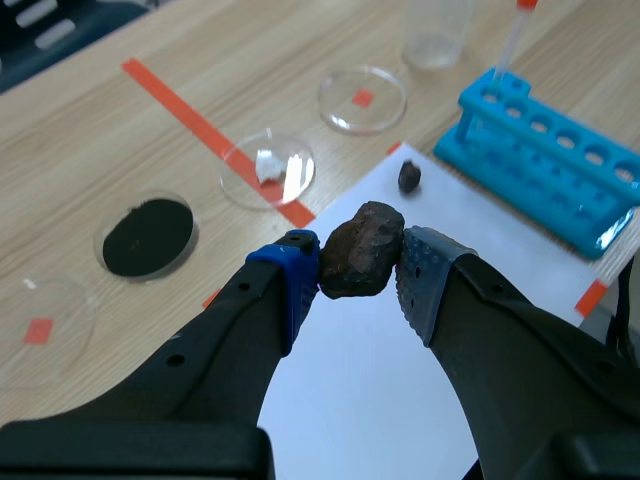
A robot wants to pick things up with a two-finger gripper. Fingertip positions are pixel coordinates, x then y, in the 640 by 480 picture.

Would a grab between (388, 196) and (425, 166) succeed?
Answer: Yes

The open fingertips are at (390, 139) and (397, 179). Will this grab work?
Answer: No

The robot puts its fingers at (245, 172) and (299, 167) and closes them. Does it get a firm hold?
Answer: Yes

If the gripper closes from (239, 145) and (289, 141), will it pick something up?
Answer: No

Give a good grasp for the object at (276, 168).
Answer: [[247, 171], [296, 168]]

